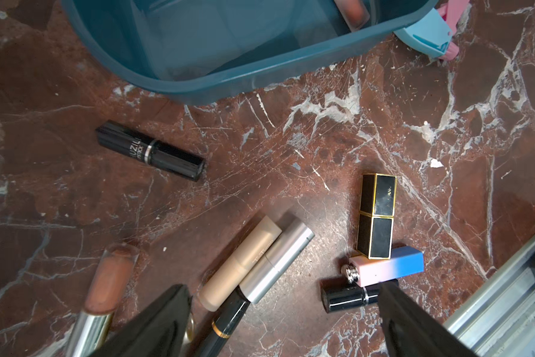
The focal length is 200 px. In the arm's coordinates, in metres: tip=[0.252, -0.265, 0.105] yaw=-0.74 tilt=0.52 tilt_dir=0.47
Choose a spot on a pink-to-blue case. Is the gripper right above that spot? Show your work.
Pink-to-blue case: at (386, 269)
Going straight down, the gripper lands at: (264, 244)
Error right in the image ≈ 0.116 m
Error up in the image ≈ -0.029 m
Image right, in the arm's axes = (cos(yaw), sin(yaw)) = (cos(-0.74), sin(-0.74)) = (0.738, -0.674)
Image up, in the arm's axes = (-sin(yaw), cos(yaw)) = (0.674, 0.738)
Move = error right × image right + error up × image up = 0.116 × (0.738, -0.674) + (-0.029) × (0.674, 0.738) = (0.066, -0.100) m
New position = tip + move = (0.252, -0.265) + (0.066, -0.100) = (0.318, -0.365) m
Length of the move = √(0.066² + (-0.100)²) = 0.120 m
Lined up (within 0.02 m)? 0.120 ≥ 0.02, so no
